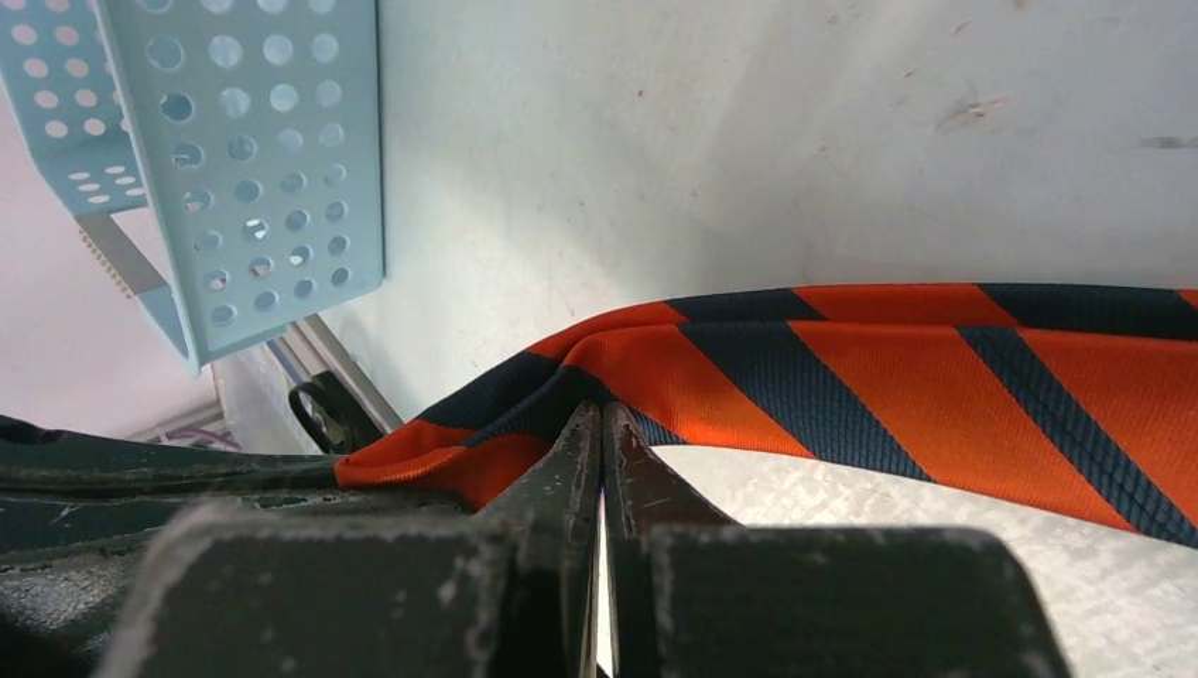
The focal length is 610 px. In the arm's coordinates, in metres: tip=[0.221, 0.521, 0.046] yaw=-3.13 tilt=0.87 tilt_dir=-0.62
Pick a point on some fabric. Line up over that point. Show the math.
Fabric: pixel (1009, 391)
Where the gripper would land: (601, 412)
Gap right in the picture ≈ 0.077 m
Gap up in the picture ≈ 0.025 m
Picture right, in the arm's axes = (cos(yaw), sin(yaw)) = (cos(-3.13), sin(-3.13)) = (-1.000, -0.012)
Picture up, in the arm's axes = (-sin(yaw), cos(yaw)) = (0.012, -1.000)
Move = gap right · picture right + gap up · picture up = 0.077 · (-1.000, -0.012) + 0.025 · (0.012, -1.000) = (-0.077, -0.026) m
New position = tip + move = (0.221, 0.521) + (-0.077, -0.026) = (0.144, 0.495) m
Length of the move = √((-0.077)² + (-0.026)²) = 0.081 m
Lined up to begin with (within 0.02 m)? 0.081 ≥ 0.02, so no
